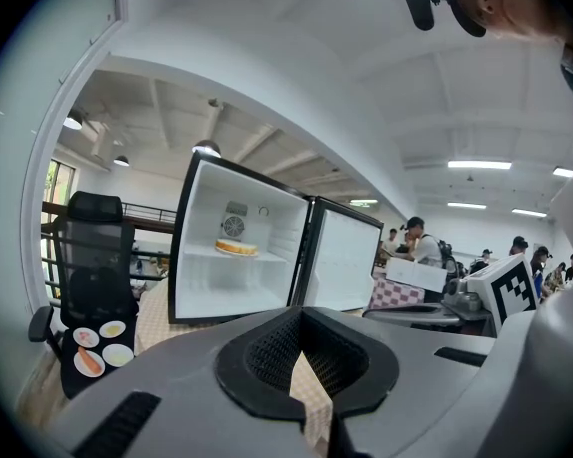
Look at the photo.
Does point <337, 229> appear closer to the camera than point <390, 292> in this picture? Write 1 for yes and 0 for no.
1
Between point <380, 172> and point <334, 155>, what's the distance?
1.37 m
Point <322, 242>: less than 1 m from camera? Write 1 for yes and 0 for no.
1
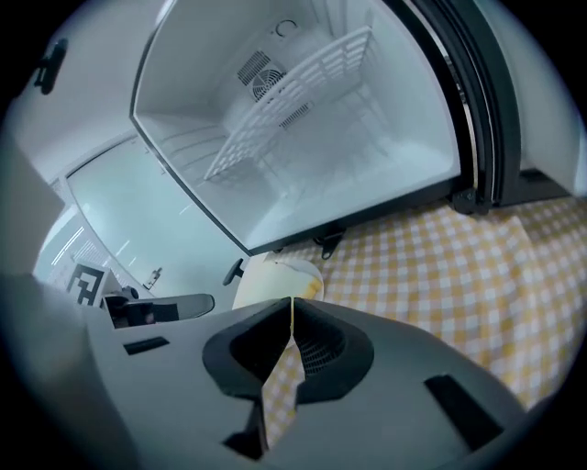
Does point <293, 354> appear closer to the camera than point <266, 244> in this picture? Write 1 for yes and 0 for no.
1
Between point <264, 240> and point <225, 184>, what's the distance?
0.16 m
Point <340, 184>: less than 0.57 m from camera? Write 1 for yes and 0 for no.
1
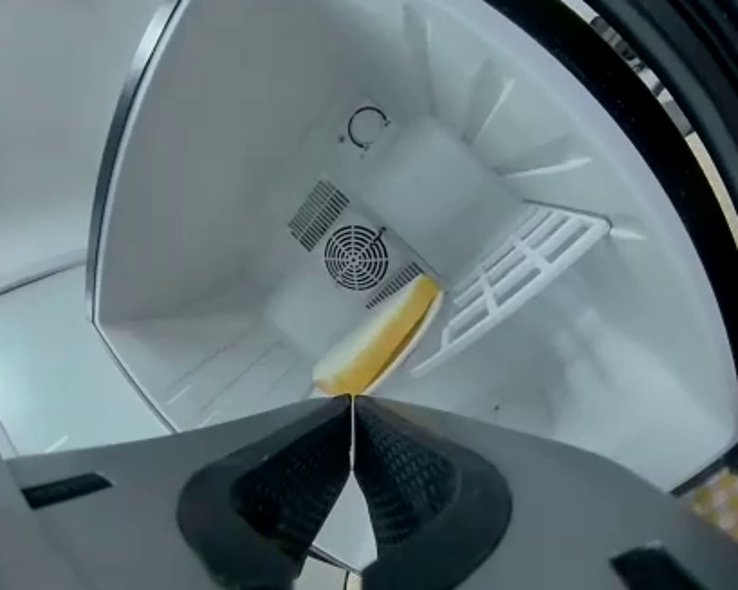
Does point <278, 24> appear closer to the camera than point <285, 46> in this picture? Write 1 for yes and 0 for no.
1
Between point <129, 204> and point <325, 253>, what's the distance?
0.22 m
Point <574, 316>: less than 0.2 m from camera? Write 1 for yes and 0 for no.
0
